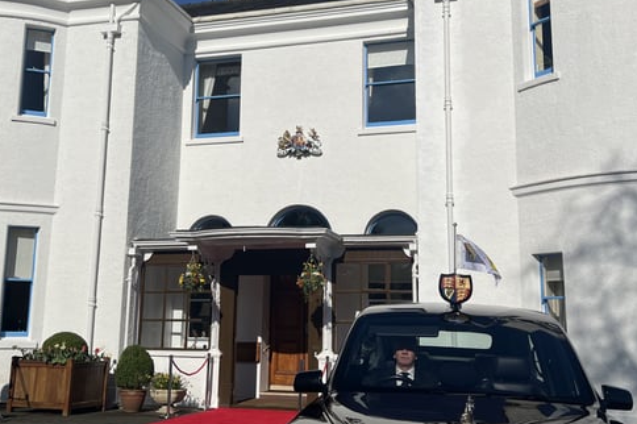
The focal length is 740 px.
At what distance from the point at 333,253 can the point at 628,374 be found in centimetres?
577

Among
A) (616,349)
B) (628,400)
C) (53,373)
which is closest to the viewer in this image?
(628,400)

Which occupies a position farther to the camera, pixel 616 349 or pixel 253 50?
pixel 253 50

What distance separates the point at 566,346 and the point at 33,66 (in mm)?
13711

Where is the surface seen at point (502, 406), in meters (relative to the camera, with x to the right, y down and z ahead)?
(1.02, 1.08, 4.20)

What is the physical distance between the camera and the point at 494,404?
422 centimetres

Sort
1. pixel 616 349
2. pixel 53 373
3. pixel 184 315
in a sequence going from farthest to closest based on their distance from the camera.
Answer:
pixel 184 315, pixel 53 373, pixel 616 349

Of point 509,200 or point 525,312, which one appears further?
point 509,200

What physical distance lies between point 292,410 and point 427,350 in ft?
32.6

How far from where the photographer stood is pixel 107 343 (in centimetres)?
1448

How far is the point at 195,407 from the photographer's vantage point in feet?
47.7

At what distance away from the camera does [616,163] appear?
11.3 metres

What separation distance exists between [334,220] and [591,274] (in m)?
5.67

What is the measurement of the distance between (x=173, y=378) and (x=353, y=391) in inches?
398

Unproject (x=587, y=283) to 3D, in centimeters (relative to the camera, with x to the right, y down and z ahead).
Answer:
(407, 108, 1136)

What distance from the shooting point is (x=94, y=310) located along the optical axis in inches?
572

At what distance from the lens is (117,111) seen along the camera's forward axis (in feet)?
49.6

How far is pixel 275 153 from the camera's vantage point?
16.1 meters

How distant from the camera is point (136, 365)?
1367cm

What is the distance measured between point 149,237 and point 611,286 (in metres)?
8.97

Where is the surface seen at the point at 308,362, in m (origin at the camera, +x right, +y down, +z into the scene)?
(-0.20, 3.01, 14.92)

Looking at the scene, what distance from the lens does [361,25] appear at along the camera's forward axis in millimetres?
16013

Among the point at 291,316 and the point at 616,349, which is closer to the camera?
the point at 616,349
